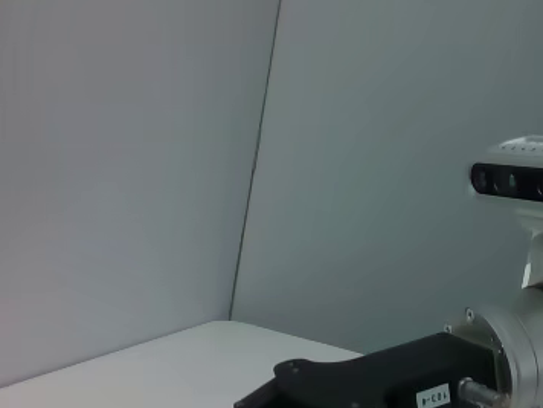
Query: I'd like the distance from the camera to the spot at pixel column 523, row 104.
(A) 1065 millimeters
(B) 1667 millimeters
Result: (A) 1065 millimeters
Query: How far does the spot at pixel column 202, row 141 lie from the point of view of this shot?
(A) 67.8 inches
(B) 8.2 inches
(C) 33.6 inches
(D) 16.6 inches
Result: (C) 33.6 inches
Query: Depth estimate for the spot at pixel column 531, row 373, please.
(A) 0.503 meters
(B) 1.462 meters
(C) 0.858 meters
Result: (A) 0.503 meters
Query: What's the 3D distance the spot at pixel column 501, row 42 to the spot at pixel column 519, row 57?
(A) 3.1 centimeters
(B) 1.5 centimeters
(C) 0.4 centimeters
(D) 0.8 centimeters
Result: (A) 3.1 centimeters
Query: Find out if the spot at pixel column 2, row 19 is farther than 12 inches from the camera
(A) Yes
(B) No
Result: (A) Yes
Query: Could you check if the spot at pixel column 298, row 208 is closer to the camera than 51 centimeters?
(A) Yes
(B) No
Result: (B) No
